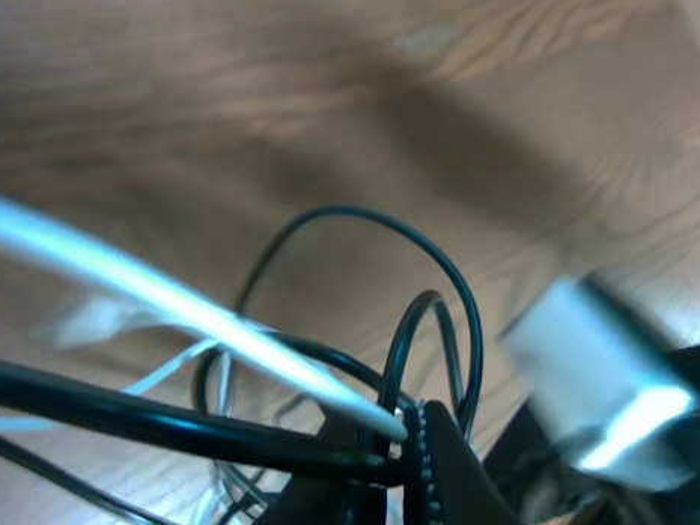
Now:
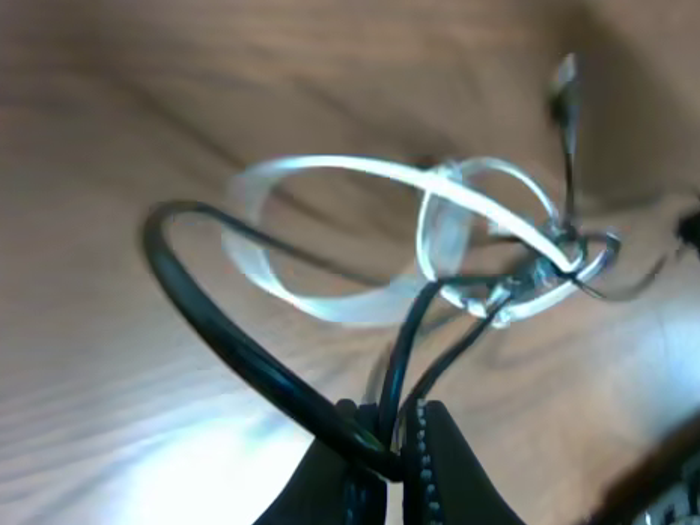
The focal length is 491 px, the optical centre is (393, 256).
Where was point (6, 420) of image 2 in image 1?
out of view
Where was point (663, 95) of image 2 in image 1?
[535, 128]
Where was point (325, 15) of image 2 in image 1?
[144, 111]
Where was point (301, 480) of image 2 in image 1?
on the gripper
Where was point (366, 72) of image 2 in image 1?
[202, 164]
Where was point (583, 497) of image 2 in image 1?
out of view
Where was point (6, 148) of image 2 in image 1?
out of view
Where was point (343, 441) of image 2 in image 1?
on the gripper
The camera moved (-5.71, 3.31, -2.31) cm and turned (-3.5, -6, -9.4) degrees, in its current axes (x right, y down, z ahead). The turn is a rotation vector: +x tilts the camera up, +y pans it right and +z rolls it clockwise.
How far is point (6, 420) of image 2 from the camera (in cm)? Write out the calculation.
In image 1: out of view, so can't triangulate
Depth: about 23.2 cm
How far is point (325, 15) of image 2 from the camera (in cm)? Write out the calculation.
In image 1: (144, 111)
Lens distortion: small
Without the rotation = (144, 111) rotated by (3.5, 6, 9.4) degrees = (229, 51)
Parallax in x = 229 - 325 = -96 px
Pixels from centre = 229 - 393 = -164 px
Depth = (focal length * move right - pixels from centre * move ahead) / parallax = (491 * (-5.71) - (-164) * (-2.31)) / (-96) = (-2803.61 - 378.84) / (-96) = -3182.45 / (-96) = 33.2 cm
